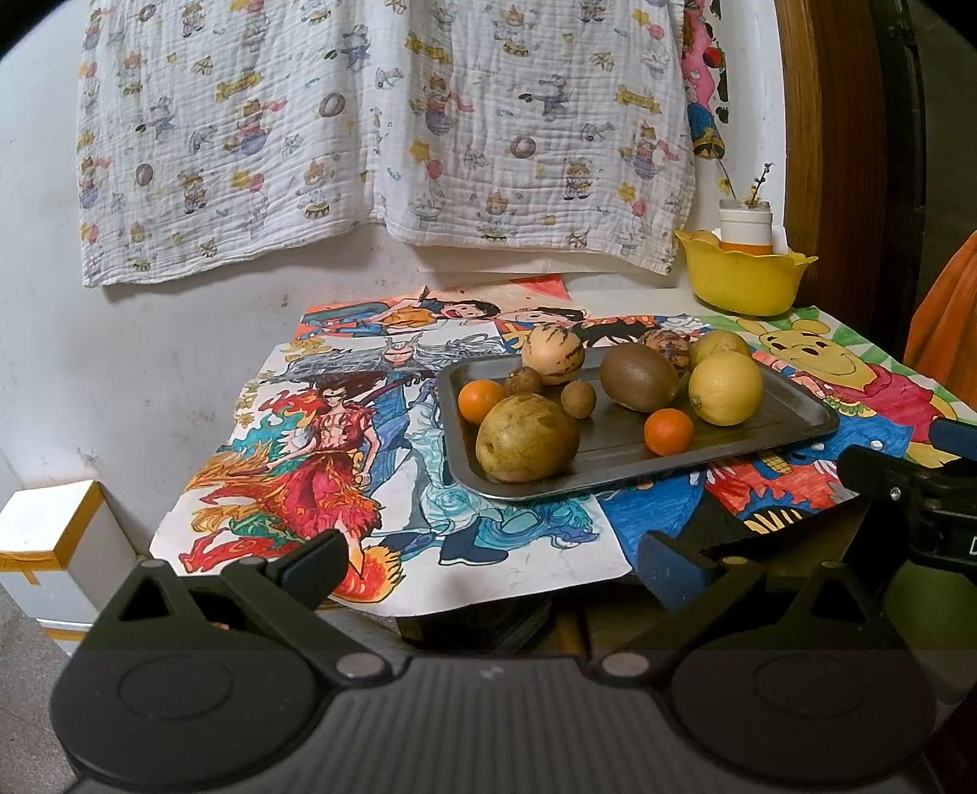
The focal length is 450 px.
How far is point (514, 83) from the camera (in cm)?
48.3
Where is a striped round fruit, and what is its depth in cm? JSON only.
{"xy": [552, 354], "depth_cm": 36.2}
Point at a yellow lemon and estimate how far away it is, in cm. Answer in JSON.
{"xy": [726, 388], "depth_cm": 28.9}
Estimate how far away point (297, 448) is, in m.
0.313
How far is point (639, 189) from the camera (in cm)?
57.2
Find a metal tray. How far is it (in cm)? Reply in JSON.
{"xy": [788, 437], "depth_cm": 26.7}
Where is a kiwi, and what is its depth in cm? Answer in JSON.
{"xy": [639, 376], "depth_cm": 31.9}
